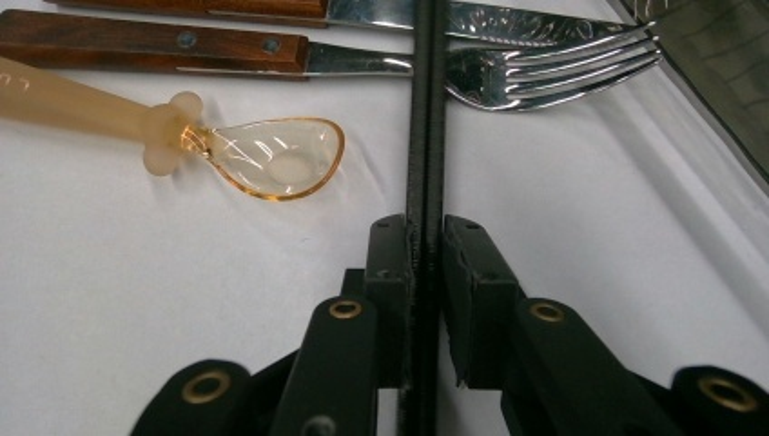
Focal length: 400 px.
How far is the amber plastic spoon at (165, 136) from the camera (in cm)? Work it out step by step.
True span: about 2.3 cm
Endpoints: (158, 175), (173, 98)
Span in the image = sqrt((173 - 158)^2 + (175 - 98)^2) = 78 px
Depth = focal length * true span / span in the image = 400 * 2.3 / 78 = 11.8 cm
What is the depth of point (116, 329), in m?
0.103
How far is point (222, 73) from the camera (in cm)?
13.0
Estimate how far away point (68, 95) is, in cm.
11.1
